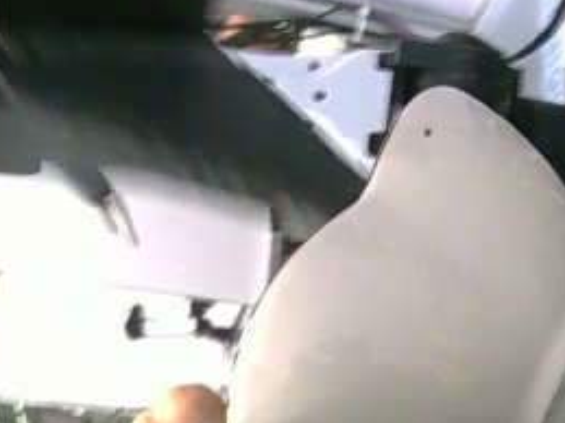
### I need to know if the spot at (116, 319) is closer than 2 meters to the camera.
No.

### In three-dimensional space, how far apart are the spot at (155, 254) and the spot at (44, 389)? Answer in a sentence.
The estimated distance from the spot at (44, 389) to the spot at (155, 254) is 1.16 meters.

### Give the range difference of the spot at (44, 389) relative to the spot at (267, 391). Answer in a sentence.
The range offset of the spot at (44, 389) beyond the spot at (267, 391) is 3.21 meters.

